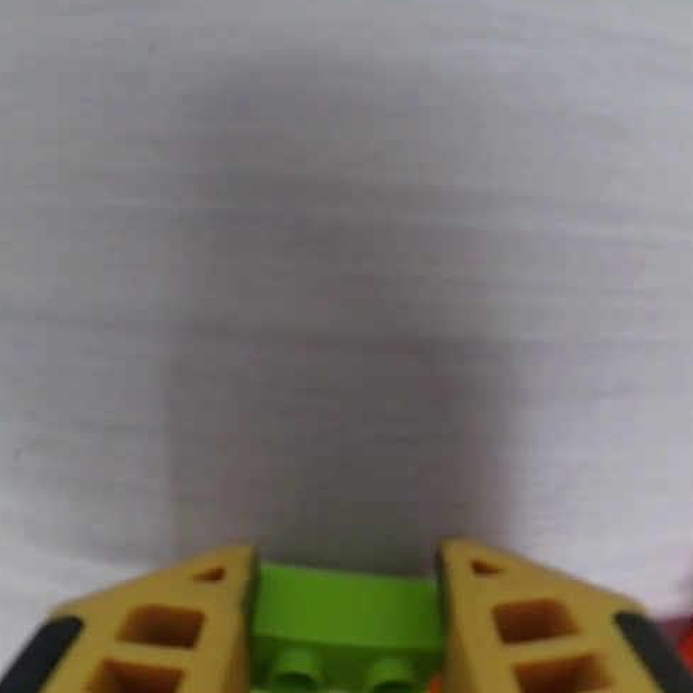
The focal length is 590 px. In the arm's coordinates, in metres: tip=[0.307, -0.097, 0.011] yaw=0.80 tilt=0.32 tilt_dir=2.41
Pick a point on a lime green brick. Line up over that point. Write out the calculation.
Lime green brick: pixel (346, 618)
Where the gripper would land: (346, 566)
Error right in the image ≈ 0.000 m
Error up in the image ≈ 0.001 m
Image right, in the arm's axes = (cos(yaw), sin(yaw)) = (cos(0.80), sin(0.80)) = (0.697, 0.717)
Image up, in the arm's axes = (-sin(yaw), cos(yaw)) = (-0.717, 0.697)
Move = error right · image right + error up · image up = 0.000 · (0.697, 0.717) + 0.001 · (-0.717, 0.697) = (-0.001, 0.001) m
Target = tip + move = (0.307, -0.097) + (-0.001, 0.001) = (0.306, -0.096) m
Distance to move = √((-0.001)² + 0.001²) = 0.001 m
Lined up before moving (within 0.02 m)? 0.001 < 0.02, so yes
